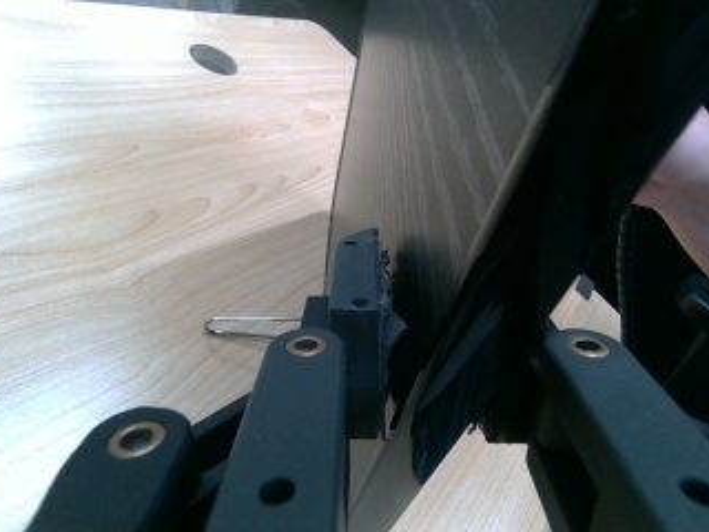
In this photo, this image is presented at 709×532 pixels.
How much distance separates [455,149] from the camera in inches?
3.11

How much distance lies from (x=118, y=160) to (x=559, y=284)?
1.127 feet

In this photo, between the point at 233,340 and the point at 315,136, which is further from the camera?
the point at 315,136

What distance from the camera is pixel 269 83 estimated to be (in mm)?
511

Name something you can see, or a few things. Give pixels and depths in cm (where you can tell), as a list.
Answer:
- thin board (430, 156): 9.4 cm
- bent metal wire (240, 324)

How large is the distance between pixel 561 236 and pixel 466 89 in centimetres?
3.0

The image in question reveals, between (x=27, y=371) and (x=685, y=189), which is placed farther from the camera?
(x=685, y=189)

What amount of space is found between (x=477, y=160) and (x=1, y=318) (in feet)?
0.855

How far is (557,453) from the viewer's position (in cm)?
7.7

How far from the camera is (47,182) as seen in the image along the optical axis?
0.988 ft

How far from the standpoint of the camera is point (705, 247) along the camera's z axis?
1.056 ft

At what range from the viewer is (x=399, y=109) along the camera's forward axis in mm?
153

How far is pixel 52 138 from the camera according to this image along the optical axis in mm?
325

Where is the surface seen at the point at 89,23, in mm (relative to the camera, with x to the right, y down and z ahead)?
(-233, -214, 423)

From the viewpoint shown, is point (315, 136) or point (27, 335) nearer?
point (27, 335)

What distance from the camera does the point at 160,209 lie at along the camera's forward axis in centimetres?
33.1

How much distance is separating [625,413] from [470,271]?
0.027m

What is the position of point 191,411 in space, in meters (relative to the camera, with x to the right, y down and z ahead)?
(-0.086, 0.077, 0.256)
